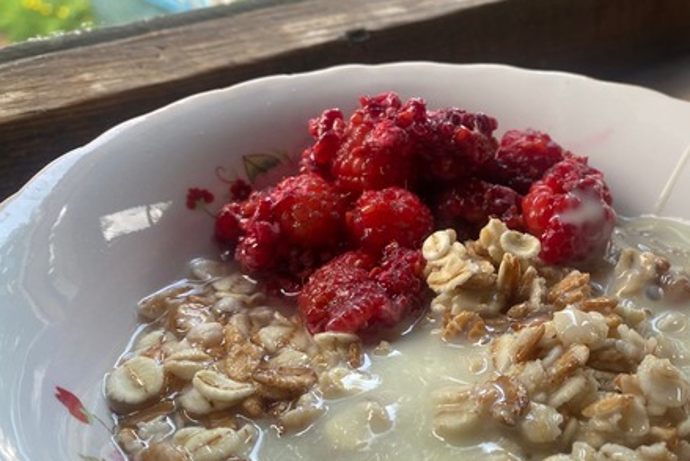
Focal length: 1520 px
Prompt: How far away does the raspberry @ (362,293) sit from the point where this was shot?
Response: Around 27.1cm.

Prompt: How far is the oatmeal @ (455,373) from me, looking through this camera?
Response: Around 26.1cm.

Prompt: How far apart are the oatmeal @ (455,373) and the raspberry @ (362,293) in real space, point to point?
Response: Around 2.4cm.

